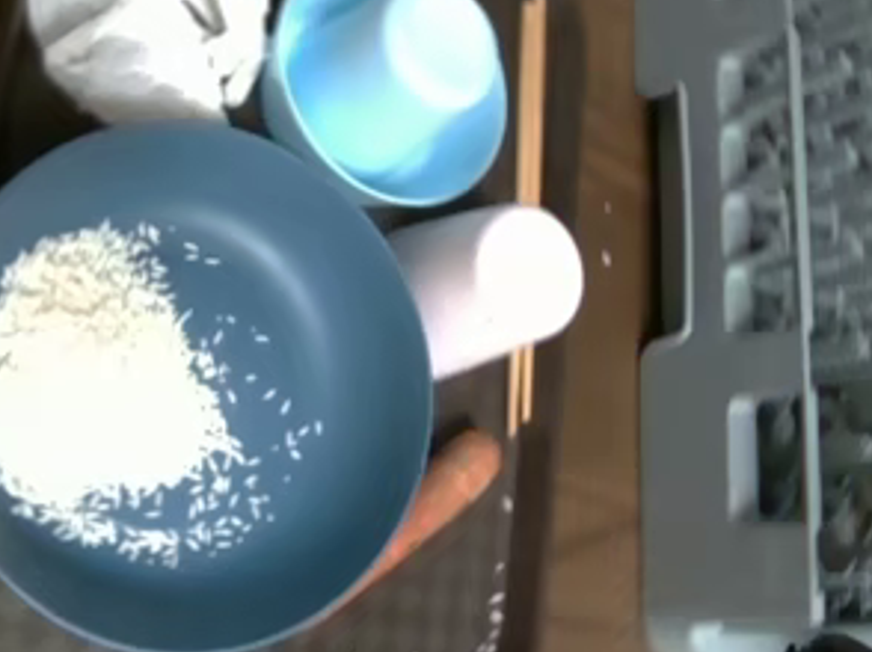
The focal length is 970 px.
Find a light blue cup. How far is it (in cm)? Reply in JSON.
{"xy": [381, 81], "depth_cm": 38.5}
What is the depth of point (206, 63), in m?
0.40
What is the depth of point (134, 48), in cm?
39.3
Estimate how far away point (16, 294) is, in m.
0.37
